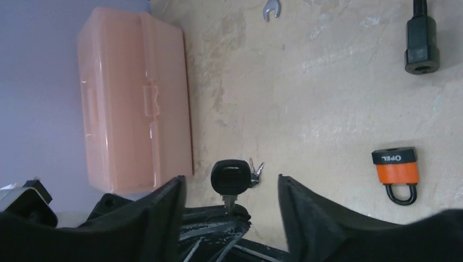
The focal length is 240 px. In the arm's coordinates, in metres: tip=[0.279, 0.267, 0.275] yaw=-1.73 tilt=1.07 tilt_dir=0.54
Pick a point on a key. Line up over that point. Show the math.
Key: pixel (230, 174)
Spot straight below the gripper: (237, 175)
Offset right in the image ~ -0.004 m
Offset up in the image ~ 0.000 m
Image right, in the arm's axes = (cos(yaw), sin(yaw)) = (cos(-1.73), sin(-1.73)) = (-0.159, -0.987)
Image up, in the arm's axes = (-sin(yaw), cos(yaw)) = (0.987, -0.159)
Move = offset right * image right + offset up * image up = -0.004 * (-0.159, -0.987) + 0.000 * (0.987, -0.159) = (0.001, 0.004) m
Goal = tip + move = (0.279, 0.267) + (0.001, 0.004) = (0.280, 0.271) m
Length of the move = sqrt(0.001**2 + 0.004**2) = 0.004 m
Lined up to begin with (within 0.02 m)? 0.004 < 0.02, so yes
